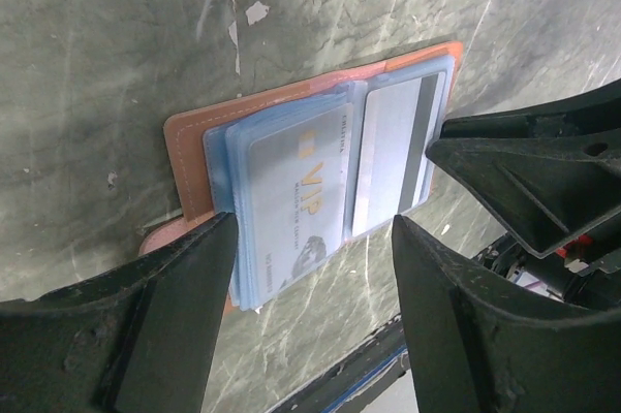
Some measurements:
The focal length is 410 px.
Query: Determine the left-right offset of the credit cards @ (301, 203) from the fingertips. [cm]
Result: 1.4 cm to the left, approximately.
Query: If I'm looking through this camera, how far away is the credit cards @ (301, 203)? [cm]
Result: 17.8 cm or so.
